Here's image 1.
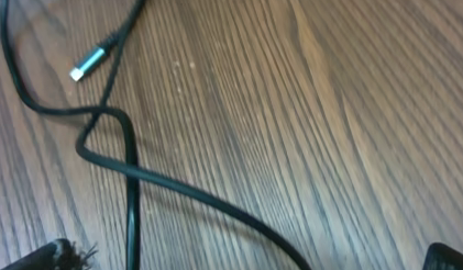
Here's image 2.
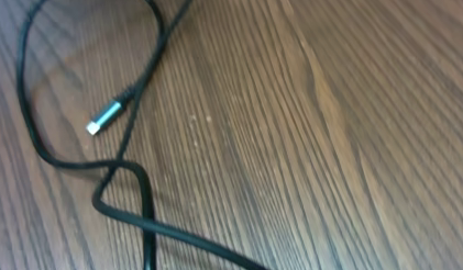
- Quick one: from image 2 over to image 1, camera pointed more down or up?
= down
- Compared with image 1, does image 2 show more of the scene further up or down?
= up
